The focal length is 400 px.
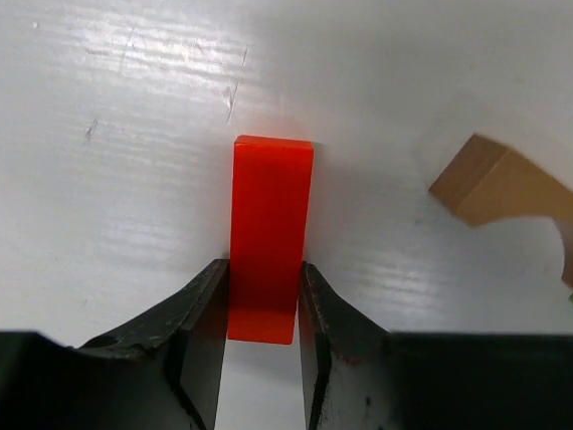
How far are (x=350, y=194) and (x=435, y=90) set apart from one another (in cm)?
4.3

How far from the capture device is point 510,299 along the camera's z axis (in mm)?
154

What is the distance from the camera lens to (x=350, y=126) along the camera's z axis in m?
0.133

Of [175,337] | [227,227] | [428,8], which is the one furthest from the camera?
[227,227]

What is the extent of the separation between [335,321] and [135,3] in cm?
11.1

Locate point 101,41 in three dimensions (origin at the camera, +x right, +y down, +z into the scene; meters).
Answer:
(-0.059, -0.055, 0.125)

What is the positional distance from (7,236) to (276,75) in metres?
0.119

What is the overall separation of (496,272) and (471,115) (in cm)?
6.1

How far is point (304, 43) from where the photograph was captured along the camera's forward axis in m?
0.125

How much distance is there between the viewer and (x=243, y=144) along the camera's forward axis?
0.124 meters

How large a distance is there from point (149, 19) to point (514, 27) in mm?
112

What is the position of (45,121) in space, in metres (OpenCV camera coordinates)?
(-0.083, -0.032, 0.133)

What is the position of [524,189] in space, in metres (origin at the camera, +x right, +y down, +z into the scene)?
(0.069, -0.007, 0.115)

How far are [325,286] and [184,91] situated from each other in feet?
0.254

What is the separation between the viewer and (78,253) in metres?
0.150

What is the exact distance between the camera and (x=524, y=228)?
14.4 centimetres

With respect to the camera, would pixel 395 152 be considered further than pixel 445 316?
No

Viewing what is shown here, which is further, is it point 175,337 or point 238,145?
point 238,145

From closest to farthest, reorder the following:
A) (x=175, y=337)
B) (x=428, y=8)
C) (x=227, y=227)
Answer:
(x=175, y=337) < (x=428, y=8) < (x=227, y=227)

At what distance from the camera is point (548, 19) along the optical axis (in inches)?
4.78

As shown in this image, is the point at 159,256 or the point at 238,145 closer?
the point at 238,145

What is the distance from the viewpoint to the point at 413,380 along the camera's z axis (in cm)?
3.3

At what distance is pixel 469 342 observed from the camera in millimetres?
34
